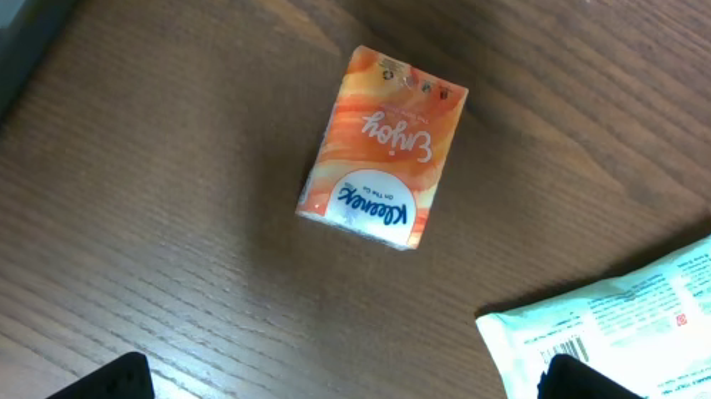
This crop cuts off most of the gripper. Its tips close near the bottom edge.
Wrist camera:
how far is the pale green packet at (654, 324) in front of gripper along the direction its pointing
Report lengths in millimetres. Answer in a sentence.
Depth-wise, along the approach, the pale green packet at (654, 324) lies in front of the fingers by 95 millimetres.
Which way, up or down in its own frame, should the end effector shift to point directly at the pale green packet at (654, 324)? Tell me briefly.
Shift down.
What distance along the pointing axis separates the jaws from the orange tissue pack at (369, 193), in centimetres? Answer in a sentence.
The forward offset of the orange tissue pack at (369, 193) from the gripper's fingertips along the tool axis is 10.4 centimetres.
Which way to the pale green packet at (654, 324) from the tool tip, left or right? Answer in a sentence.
Compared with the jaws, the pale green packet at (654, 324) is off to the right.
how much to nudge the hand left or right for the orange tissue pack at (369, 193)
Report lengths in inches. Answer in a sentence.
Laterally, the orange tissue pack at (369, 193) lies away from the gripper tips by 0.5 inches to the right.
